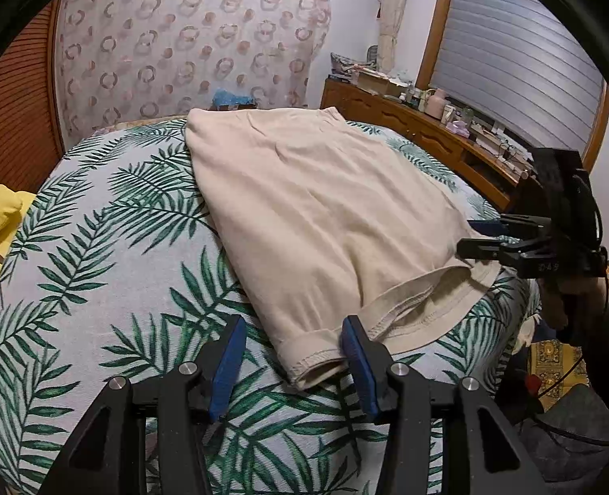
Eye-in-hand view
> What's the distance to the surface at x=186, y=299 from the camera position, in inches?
5 in.
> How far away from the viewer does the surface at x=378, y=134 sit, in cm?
47 cm.
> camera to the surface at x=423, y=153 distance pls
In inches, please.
18 in.
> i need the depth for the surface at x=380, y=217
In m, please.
0.19 m.
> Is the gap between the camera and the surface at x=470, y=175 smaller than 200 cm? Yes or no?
Yes.
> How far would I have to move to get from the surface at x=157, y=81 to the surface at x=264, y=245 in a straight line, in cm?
210 cm.
